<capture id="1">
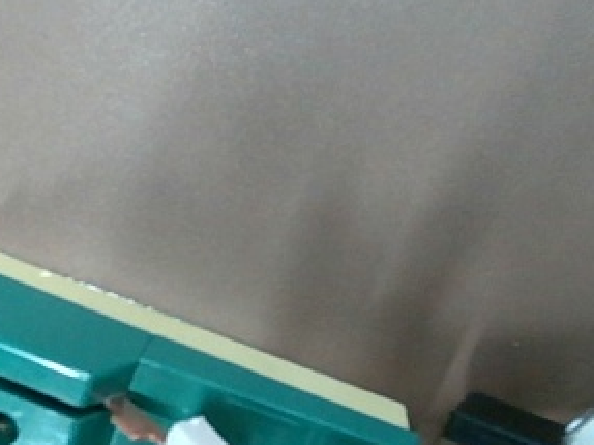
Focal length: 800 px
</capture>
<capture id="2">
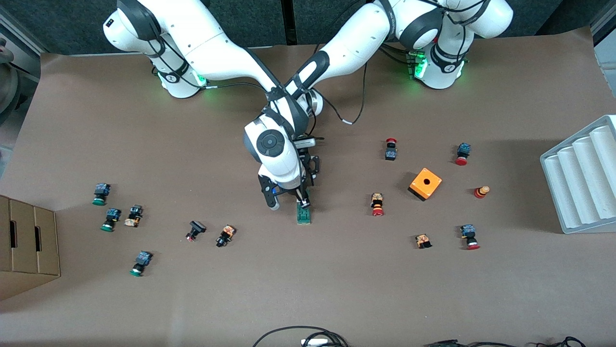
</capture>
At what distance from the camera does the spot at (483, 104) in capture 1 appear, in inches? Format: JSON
{"estimate_in": 7.7}
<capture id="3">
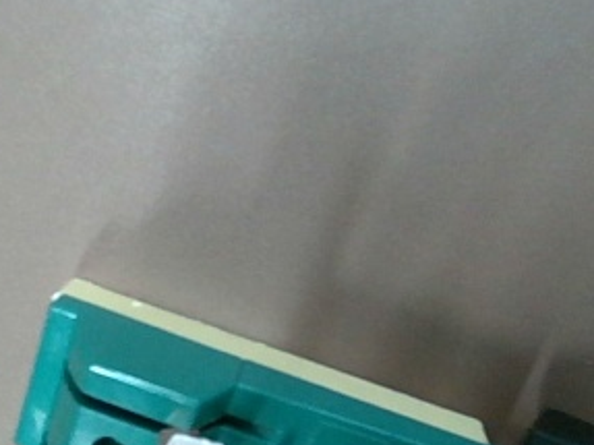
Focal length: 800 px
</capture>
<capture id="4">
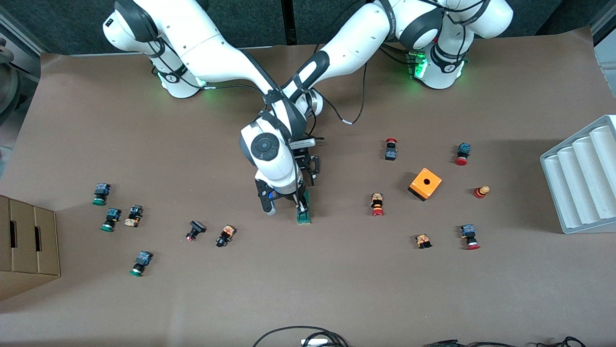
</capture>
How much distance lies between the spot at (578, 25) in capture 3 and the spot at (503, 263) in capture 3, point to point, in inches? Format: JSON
{"estimate_in": 2.3}
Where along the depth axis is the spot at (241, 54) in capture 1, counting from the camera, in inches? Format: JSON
{"estimate_in": 7.7}
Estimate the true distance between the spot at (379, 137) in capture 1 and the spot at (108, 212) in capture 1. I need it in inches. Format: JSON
{"estimate_in": 2.7}
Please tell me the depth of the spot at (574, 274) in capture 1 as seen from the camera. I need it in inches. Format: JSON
{"estimate_in": 8.0}
